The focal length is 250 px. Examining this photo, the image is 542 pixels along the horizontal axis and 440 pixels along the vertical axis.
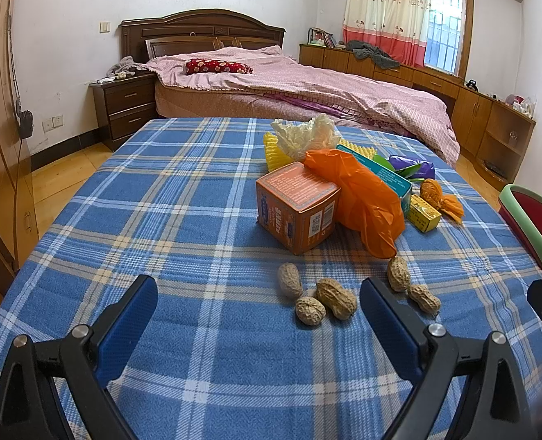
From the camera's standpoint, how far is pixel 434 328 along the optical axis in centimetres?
6.6

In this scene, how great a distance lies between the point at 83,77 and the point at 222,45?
4.405 feet

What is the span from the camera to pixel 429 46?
231.2 centimetres

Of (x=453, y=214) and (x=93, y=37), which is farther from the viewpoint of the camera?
(x=93, y=37)

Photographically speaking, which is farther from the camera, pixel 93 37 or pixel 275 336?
pixel 93 37

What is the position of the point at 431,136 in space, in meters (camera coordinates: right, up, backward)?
(0.557, 0.279, -0.706)

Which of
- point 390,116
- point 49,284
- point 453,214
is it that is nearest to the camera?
point 49,284

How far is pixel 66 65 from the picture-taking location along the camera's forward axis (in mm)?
1087

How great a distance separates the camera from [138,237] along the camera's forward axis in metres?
0.18

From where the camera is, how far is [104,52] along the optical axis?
127.4 cm

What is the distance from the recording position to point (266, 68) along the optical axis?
1.70 metres

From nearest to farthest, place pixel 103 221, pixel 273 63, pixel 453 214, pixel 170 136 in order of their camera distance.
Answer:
pixel 103 221 → pixel 453 214 → pixel 170 136 → pixel 273 63

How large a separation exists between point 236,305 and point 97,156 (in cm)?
183.2

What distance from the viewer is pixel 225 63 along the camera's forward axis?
1349mm

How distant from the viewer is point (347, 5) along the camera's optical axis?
249.1 cm

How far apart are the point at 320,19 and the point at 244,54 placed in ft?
6.71

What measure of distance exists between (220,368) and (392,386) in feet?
0.32

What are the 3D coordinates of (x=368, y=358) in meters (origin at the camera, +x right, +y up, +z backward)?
(0.057, -0.081, -0.124)

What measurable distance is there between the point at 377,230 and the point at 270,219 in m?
0.08

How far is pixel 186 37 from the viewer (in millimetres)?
1692

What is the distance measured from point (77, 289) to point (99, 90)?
69.63 inches

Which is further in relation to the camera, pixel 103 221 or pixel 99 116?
pixel 99 116

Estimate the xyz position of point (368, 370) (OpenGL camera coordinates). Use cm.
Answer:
(5.6, -8.6, -11.7)
